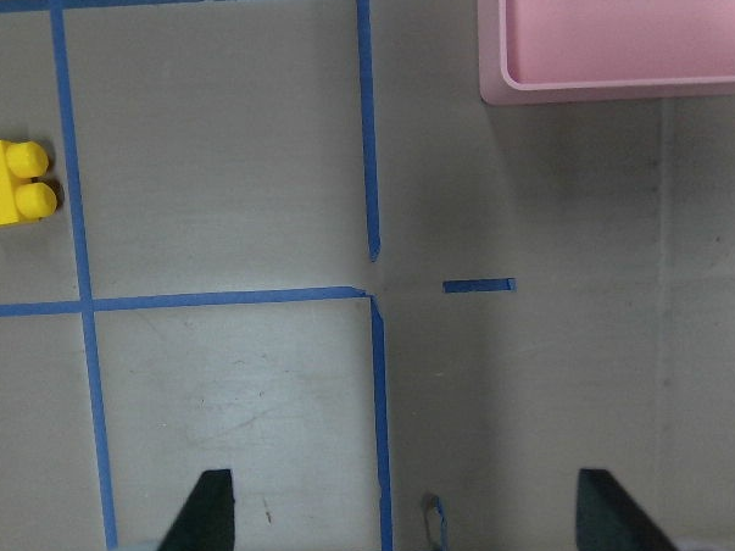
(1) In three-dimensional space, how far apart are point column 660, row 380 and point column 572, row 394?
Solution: 7.6 cm.
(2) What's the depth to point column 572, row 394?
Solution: 48.5 cm.
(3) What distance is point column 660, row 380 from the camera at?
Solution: 48.5 cm.
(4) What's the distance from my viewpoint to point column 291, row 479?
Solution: 49.2 cm.
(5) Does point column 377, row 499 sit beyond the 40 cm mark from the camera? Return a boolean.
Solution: True
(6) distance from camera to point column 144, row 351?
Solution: 47.6 cm.
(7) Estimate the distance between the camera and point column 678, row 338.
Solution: 48.0 cm.
